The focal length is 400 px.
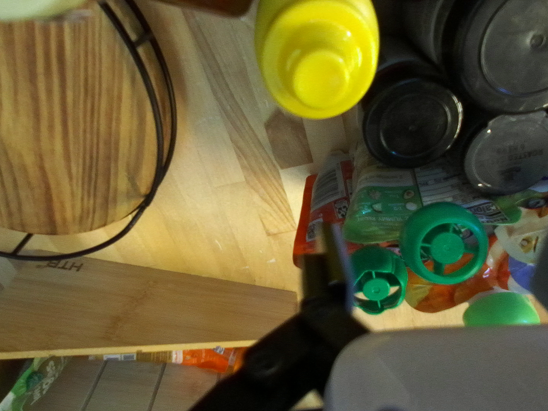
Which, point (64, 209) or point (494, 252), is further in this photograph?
point (64, 209)

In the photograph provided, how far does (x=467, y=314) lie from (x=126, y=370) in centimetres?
36.0

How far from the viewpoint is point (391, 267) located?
18.2 centimetres

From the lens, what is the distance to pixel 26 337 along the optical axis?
30.4 centimetres

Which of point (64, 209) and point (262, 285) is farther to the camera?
point (262, 285)

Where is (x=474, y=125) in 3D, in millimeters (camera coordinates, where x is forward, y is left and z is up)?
(175, -88, 35)

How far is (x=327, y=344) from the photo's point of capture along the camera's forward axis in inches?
3.83

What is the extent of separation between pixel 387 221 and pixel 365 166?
0.051 m

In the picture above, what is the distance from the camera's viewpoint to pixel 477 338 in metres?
0.078

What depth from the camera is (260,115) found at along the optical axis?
293 millimetres

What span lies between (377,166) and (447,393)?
17.1cm

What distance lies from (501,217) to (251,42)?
186mm

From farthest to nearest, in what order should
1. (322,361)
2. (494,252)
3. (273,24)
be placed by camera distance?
(494,252), (273,24), (322,361)

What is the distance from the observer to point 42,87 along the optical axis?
0.266 m

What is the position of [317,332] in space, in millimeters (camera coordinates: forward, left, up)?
(100, -11, -32)

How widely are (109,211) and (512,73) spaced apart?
0.927ft

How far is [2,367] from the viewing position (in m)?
0.334

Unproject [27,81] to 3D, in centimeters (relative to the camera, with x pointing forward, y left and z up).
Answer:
(26.4, 16.2, 8.1)

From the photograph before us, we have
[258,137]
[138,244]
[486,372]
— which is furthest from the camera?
[138,244]

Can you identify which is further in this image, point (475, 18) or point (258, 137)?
point (258, 137)

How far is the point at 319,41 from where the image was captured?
0.125 metres

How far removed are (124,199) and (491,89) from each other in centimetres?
25.8

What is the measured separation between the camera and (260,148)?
0.309 m
